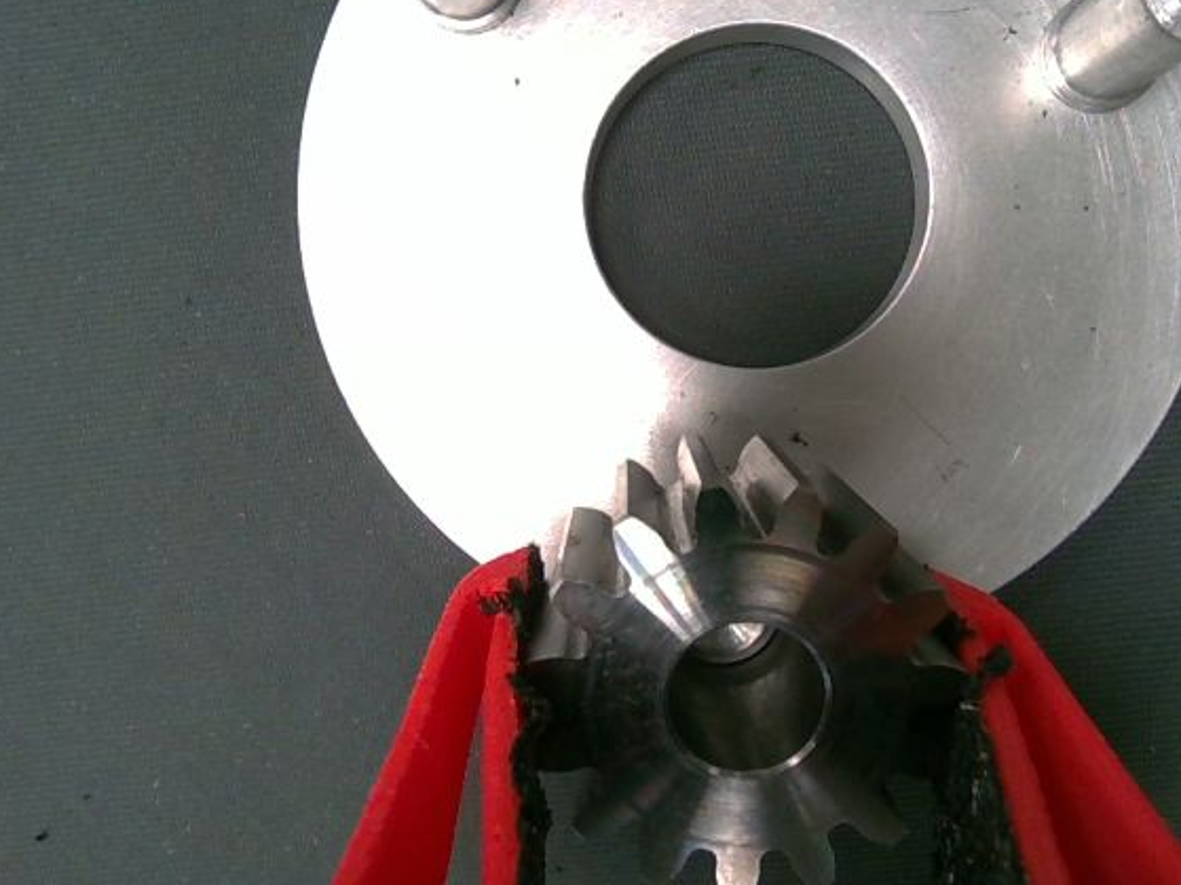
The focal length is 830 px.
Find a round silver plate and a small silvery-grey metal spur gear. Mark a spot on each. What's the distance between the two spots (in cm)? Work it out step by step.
Round silver plate: at (1015, 377), depth: about 11.7 cm
Small silvery-grey metal spur gear: at (738, 653), depth: about 8.3 cm
Difference in the image plane: about 5.2 cm
Depth difference = 11.7 - 8.3 = 3.4 cm
Total distance = sqrt(difference in the image plane^2 + depth difference^2) = sqrt(5.2^2 + 3.4^2) = 6.2 cm
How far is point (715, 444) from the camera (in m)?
0.119
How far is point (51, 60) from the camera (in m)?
0.125
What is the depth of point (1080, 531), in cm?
12.5
